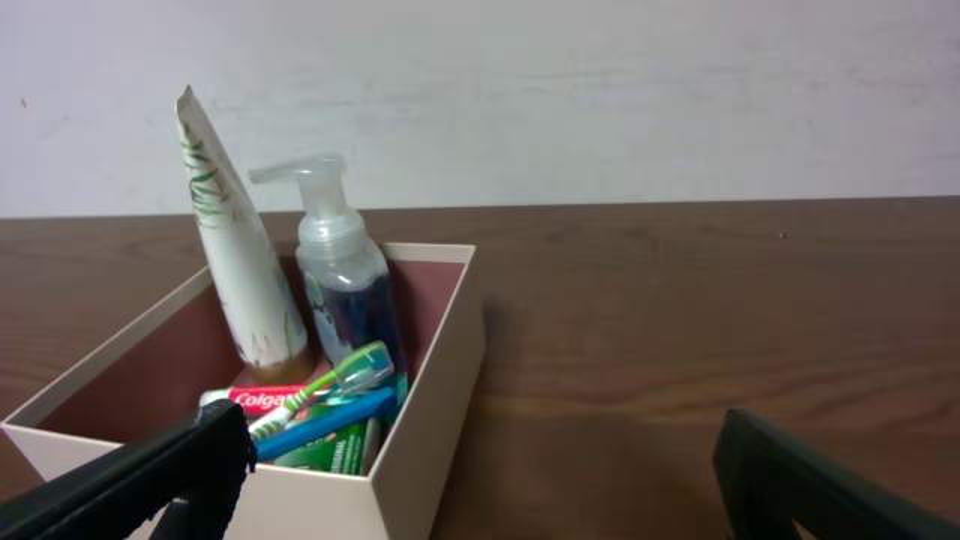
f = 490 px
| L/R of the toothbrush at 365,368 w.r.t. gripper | left |
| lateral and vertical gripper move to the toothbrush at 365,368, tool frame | left 70 mm; down 111 mm |
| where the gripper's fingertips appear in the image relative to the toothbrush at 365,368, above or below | below |
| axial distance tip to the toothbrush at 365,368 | 177 mm |
